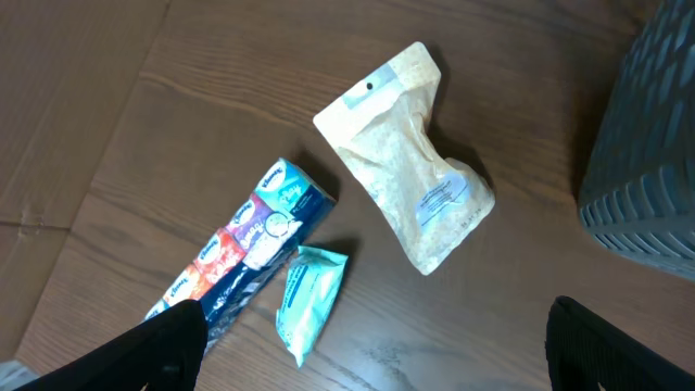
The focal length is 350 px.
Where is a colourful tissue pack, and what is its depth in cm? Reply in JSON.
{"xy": [244, 249], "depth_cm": 38.6}
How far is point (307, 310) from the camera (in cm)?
37.0
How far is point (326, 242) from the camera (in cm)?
42.8
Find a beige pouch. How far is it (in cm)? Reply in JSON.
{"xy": [418, 178], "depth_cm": 37.0}
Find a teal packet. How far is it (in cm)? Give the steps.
Location: (310, 299)
Opposite edges: (293, 357), (322, 249)
Size in the image = √((322 − 293)² + (357 − 249)²) = 112 px
Real size ≈ 12.0 cm
Distance = focal length × real size / size in the image = 350 × 12.0 / 112 = 37.5 cm
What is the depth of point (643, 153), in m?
0.21
